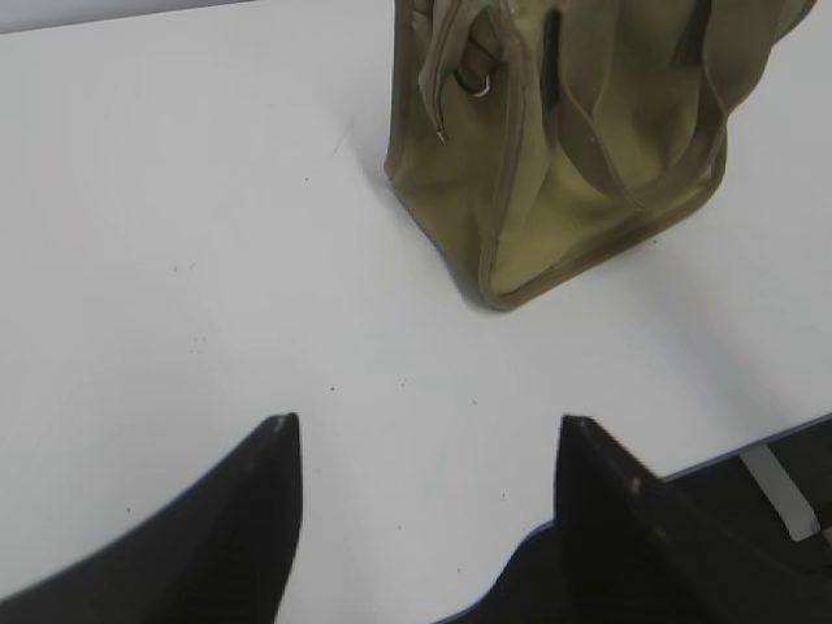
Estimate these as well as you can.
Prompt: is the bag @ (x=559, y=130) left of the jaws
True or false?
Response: False

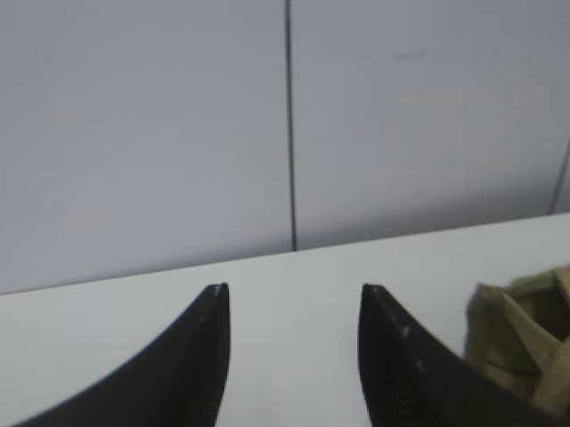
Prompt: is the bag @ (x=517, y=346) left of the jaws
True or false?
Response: False

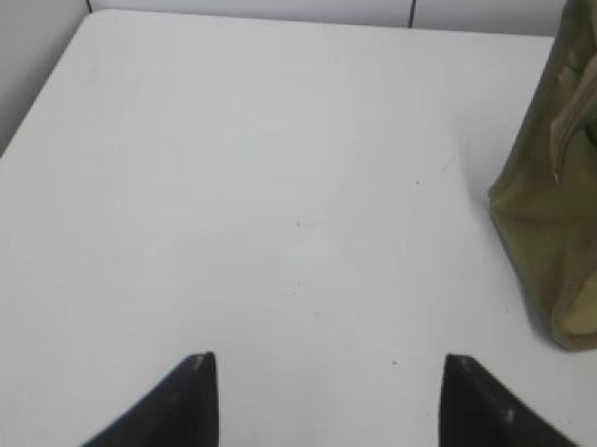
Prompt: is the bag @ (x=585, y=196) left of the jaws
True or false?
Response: False

